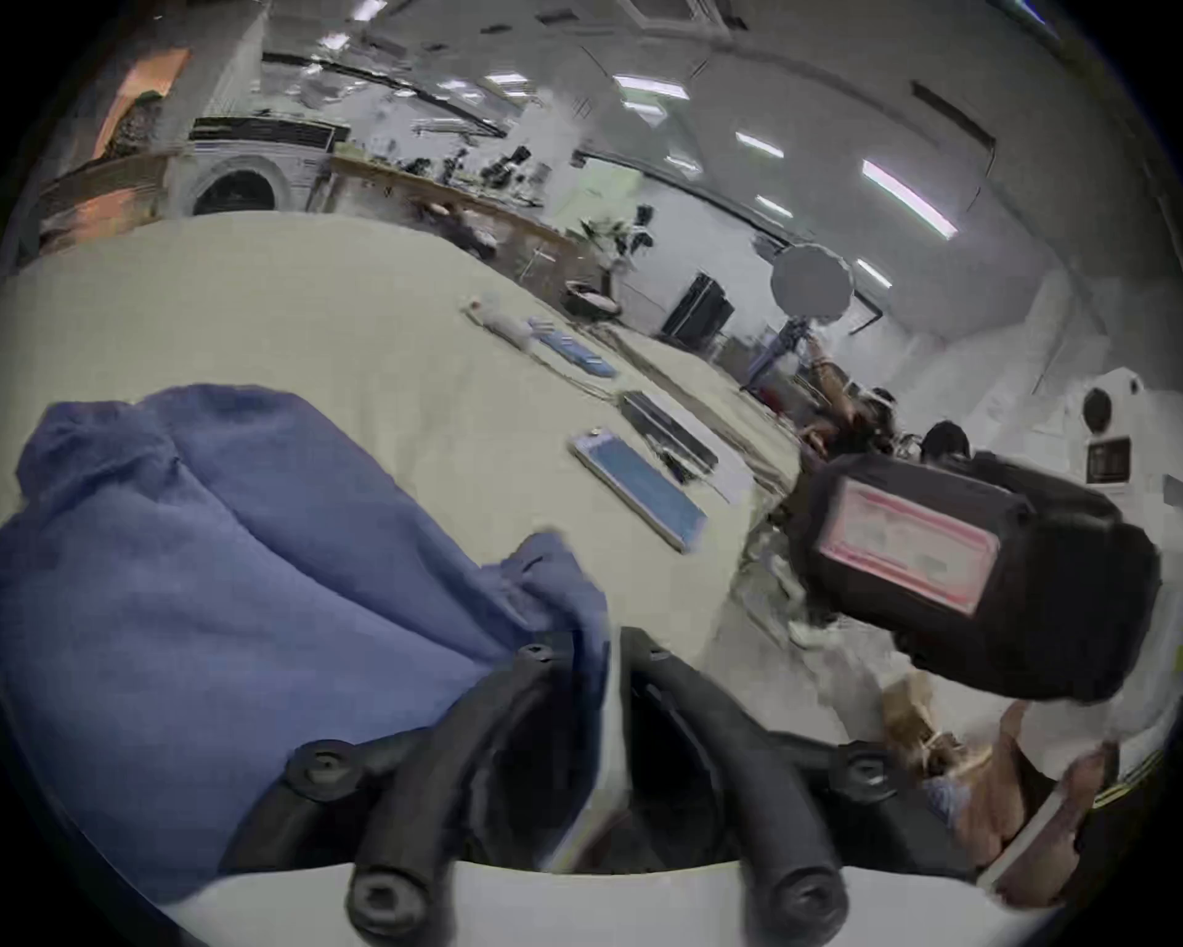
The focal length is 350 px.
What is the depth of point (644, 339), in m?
2.00
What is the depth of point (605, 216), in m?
3.94
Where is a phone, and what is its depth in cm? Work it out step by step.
Location: (610, 459)
Edges: (587, 434), (698, 538)
Apparent span = sqrt((698 - 587)^2 + (538 - 434)^2) = 152 px
Actual span: about 14.9 cm
Depth = focal length * actual span / apparent span = 350 * 14.9 / 152 = 34.3 cm
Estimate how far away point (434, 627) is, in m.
0.11
